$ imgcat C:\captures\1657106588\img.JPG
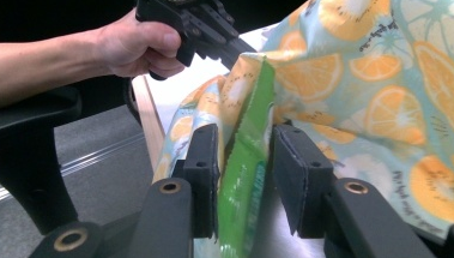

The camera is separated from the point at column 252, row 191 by 11.9 centimetres.
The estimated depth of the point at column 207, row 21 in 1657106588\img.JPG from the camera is 24.8 centimetres.
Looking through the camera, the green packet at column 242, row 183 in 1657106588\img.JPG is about 11.7 centimetres away.
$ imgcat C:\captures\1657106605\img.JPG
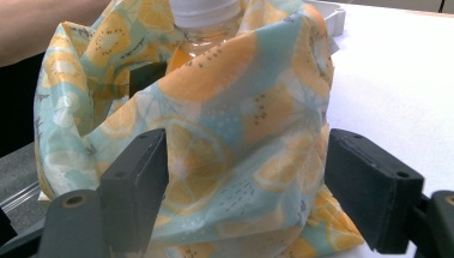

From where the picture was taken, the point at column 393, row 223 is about 7.0 centimetres away.
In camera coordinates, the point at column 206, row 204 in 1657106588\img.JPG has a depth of 7.7 centimetres.
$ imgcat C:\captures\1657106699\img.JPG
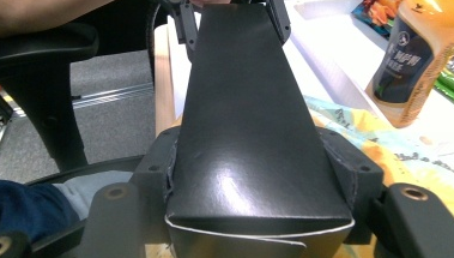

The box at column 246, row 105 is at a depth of 10.4 centimetres.
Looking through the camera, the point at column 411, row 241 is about 5.4 centimetres away.
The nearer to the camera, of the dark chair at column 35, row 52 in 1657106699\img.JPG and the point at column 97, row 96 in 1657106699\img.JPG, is the dark chair at column 35, row 52 in 1657106699\img.JPG.
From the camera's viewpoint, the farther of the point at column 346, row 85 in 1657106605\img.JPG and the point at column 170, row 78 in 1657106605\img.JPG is the point at column 346, row 85 in 1657106605\img.JPG.
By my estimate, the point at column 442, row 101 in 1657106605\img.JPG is 26.1 centimetres from the camera.
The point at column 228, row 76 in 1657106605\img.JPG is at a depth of 10.9 centimetres.
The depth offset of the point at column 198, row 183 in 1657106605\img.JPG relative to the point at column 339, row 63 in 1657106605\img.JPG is -22.3 centimetres.
